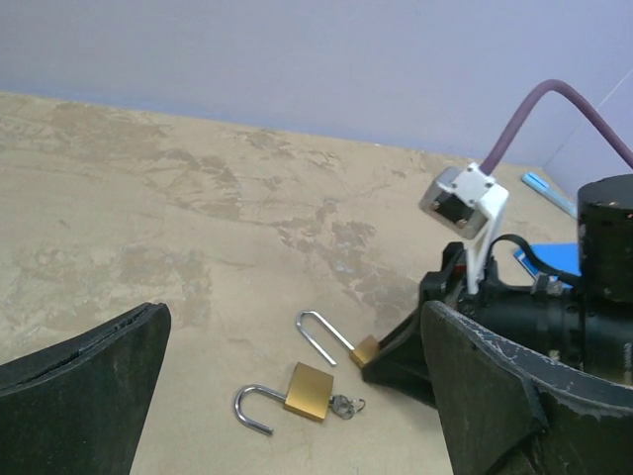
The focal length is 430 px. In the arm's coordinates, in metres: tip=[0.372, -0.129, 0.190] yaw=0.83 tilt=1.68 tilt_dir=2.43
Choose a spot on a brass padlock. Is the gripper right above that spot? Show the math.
Brass padlock: pixel (362, 353)
Where the gripper would land: below the picture
Gap right in the picture ~ 0.111 m
Gap up in the picture ~ 0.113 m
Picture right, in the arm's axes = (cos(yaw), sin(yaw)) = (cos(0.83), sin(0.83)) = (0.675, 0.738)
Picture up, in the arm's axes = (-sin(yaw), cos(yaw)) = (-0.738, 0.675)
Move = gap right * picture right + gap up * picture up = 0.111 * (0.675, 0.738) + 0.113 * (-0.738, 0.675) = (-0.008, 0.158) m
Goal = tip + move = (0.372, -0.129) + (-0.008, 0.158) = (0.364, 0.029) m
Length of the move = sqrt((-0.008)**2 + 0.158**2) = 0.158 m
Lined up (within 0.02 m)? 0.158 >= 0.02, so no
